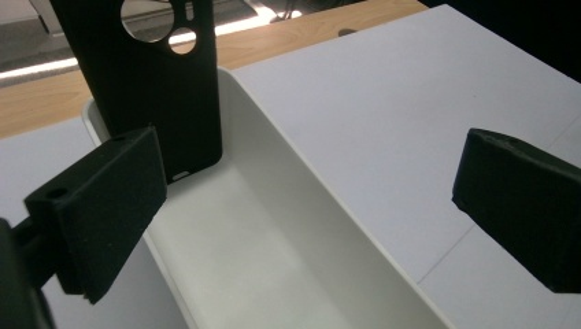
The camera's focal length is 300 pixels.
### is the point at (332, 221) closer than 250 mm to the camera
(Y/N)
Y

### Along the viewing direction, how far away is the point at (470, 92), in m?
About 0.417 m

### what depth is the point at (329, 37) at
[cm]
About 48.4 cm

